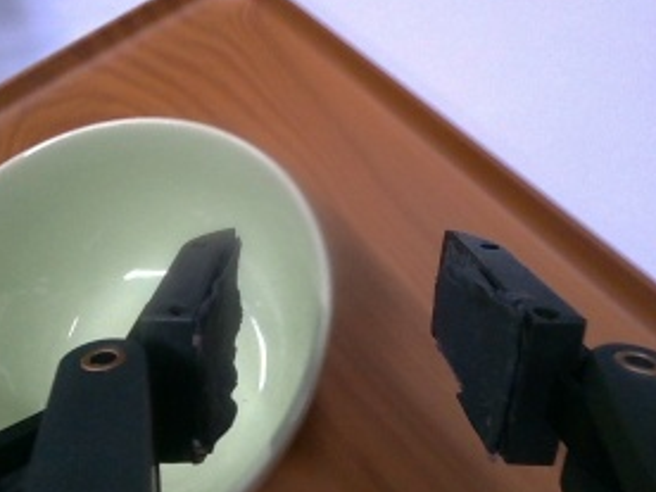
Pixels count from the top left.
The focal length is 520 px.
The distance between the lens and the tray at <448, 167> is 21 centimeters.
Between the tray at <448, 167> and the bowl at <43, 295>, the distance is 16 centimeters.
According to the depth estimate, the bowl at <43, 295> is 17 centimeters from the camera.
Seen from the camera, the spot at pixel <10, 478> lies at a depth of 6 centimeters.
